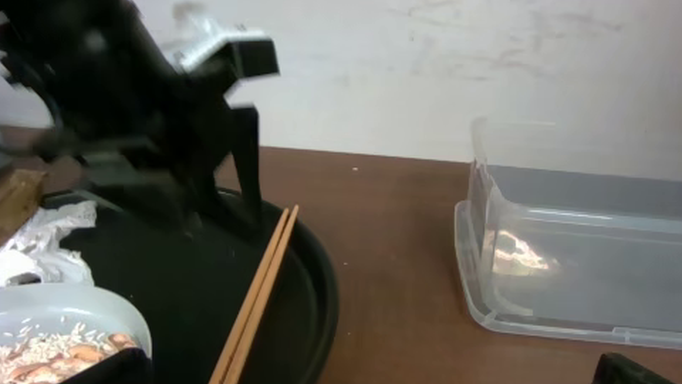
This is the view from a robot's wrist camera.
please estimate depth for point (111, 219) 46 centimeters
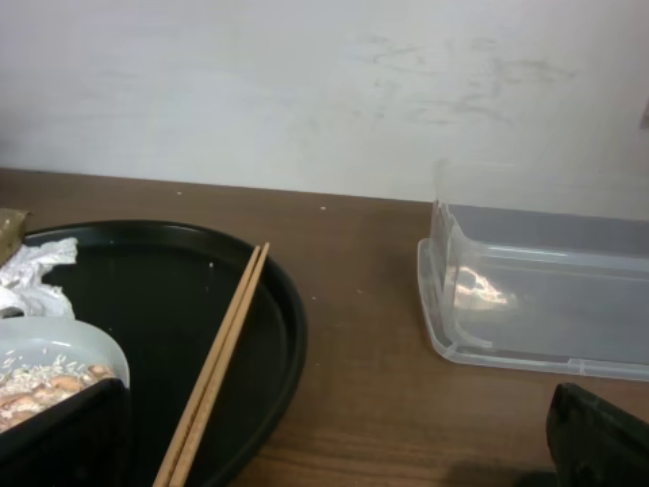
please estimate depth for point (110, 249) 47 centimeters
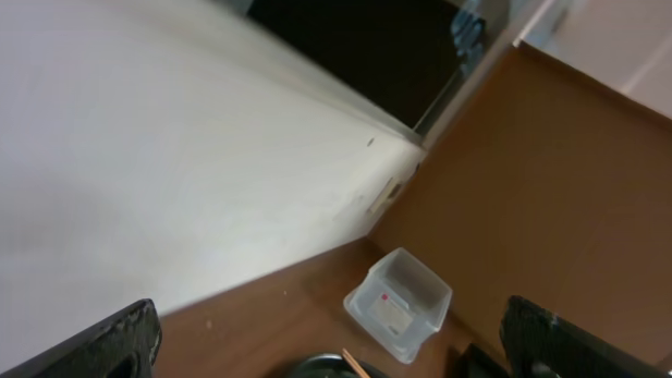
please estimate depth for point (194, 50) 27 centimeters
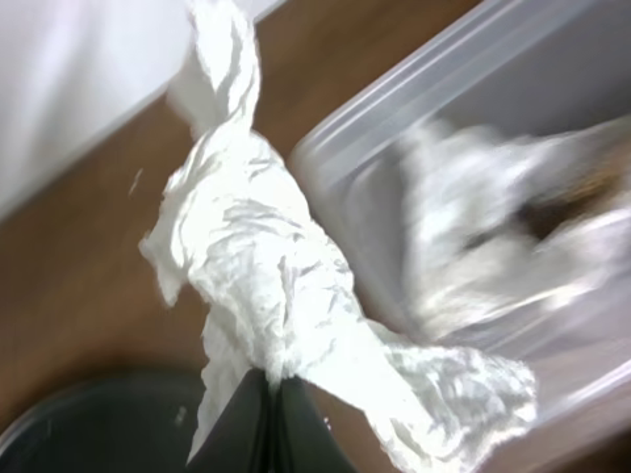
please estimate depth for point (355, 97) 34 centimeters
